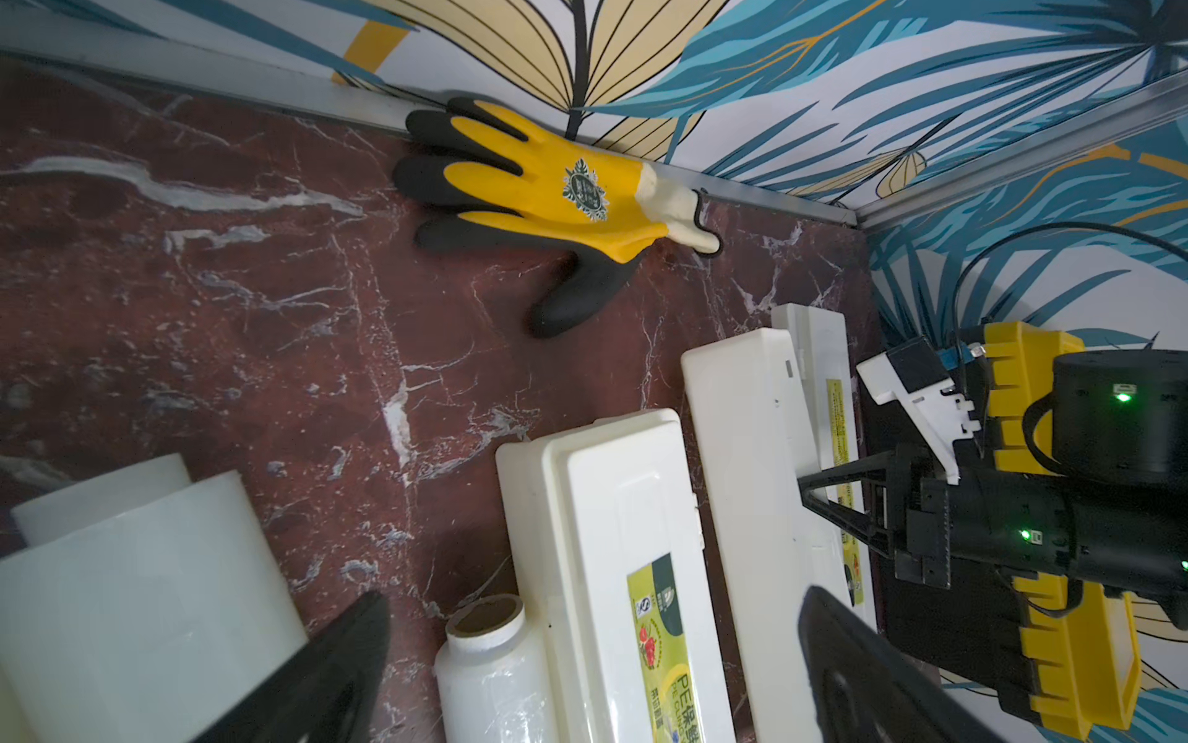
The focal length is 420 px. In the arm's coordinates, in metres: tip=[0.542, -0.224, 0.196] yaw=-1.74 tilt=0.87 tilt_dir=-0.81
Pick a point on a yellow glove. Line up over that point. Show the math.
Yellow glove: pixel (552, 193)
Spot straight below the gripper: (414, 519)
Error right in the image ≈ 0.065 m
Error up in the image ≈ 0.195 m
Image right, in the arm's axes = (cos(yaw), sin(yaw)) = (cos(-1.74), sin(-1.74)) = (-0.168, -0.986)
Image up, in the arm's axes = (-sin(yaw), cos(yaw)) = (0.986, -0.168)
Move = error right × image right + error up × image up = 0.065 × (-0.168, -0.986) + 0.195 × (0.986, -0.168) = (0.181, -0.097) m
Target = tip + move = (0.542, -0.224) + (0.181, -0.097) = (0.723, -0.321) m
Distance to move = √(0.181² + (-0.097)²) = 0.205 m
Lined up before the move (within 0.02 m)? 0.205 ≥ 0.02, so no
